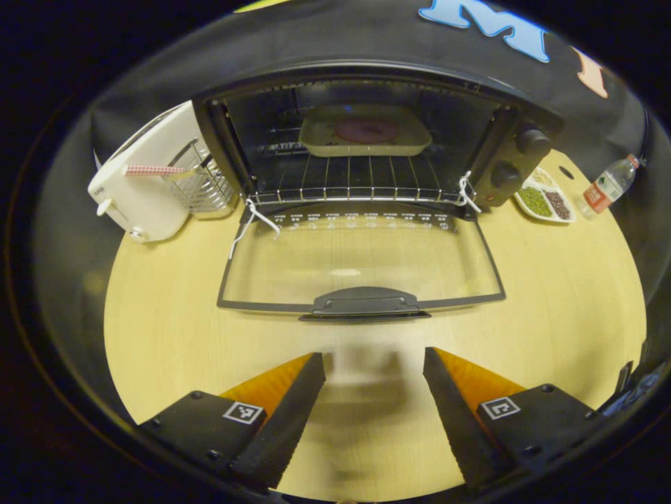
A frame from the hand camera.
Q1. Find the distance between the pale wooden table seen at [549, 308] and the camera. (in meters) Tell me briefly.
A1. Close to 0.166 m.

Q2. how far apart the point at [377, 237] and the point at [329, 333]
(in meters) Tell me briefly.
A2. My estimate is 0.123 m.

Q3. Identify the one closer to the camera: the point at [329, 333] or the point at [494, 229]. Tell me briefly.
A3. The point at [329, 333].

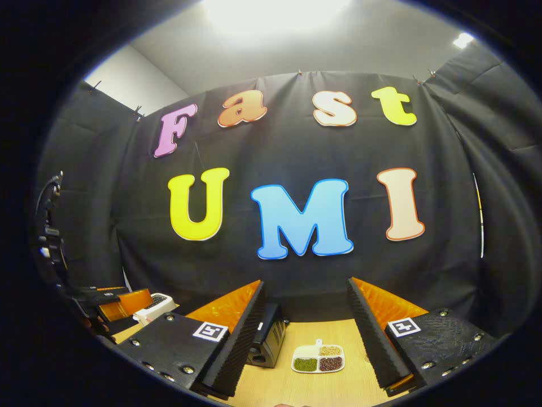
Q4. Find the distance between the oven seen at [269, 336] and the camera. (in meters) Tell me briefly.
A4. Close to 0.361 m.

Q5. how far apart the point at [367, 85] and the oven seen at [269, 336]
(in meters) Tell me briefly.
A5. My estimate is 1.191 m.

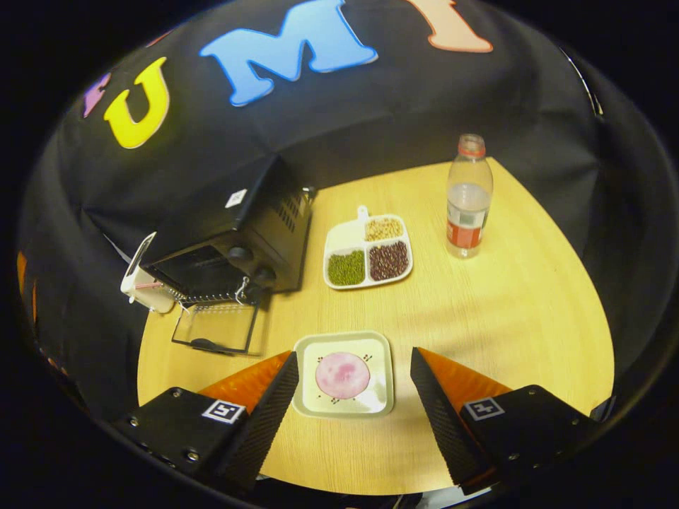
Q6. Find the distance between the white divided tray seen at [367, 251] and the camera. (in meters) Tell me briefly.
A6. Close to 0.412 m.

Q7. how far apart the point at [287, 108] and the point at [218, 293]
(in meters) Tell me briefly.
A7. My estimate is 0.469 m.

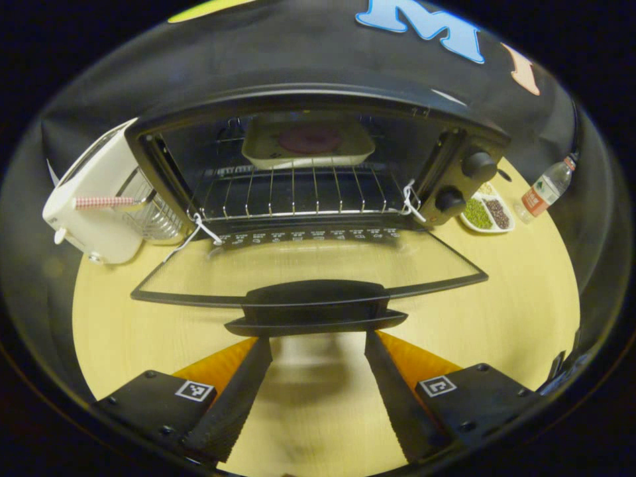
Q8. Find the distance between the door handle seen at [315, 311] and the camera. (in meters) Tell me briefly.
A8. Close to 0.107 m.

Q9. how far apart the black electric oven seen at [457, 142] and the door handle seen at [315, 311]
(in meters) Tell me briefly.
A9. My estimate is 0.192 m.

